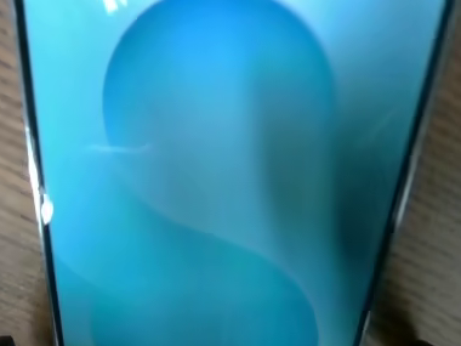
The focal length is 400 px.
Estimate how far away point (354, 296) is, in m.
0.087
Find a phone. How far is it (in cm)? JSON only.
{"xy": [223, 111], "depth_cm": 7.0}
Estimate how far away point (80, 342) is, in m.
0.094
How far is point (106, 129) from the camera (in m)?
0.073
